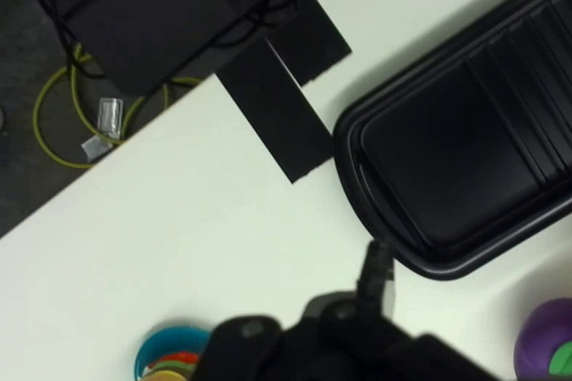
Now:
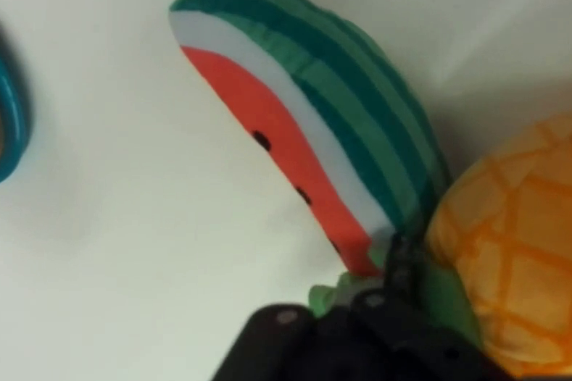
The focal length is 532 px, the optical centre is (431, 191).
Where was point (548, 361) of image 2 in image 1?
out of view
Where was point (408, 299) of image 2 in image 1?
on the gripper
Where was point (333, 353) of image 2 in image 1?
on the gripper
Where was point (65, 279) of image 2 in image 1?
out of view
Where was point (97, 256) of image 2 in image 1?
out of view
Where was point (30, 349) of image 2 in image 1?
out of view
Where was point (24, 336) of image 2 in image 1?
out of view
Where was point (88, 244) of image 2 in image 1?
out of view
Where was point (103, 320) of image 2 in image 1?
out of view
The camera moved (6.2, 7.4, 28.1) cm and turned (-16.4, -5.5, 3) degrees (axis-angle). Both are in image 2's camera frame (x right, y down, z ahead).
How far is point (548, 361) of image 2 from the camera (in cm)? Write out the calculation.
In image 1: out of view, so can't triangulate
Depth ≈ 14.9 cm
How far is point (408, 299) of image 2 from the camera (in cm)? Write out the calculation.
In image 1: it moves with the camera, so can't triangulate
Depth ≈ 13.0 cm
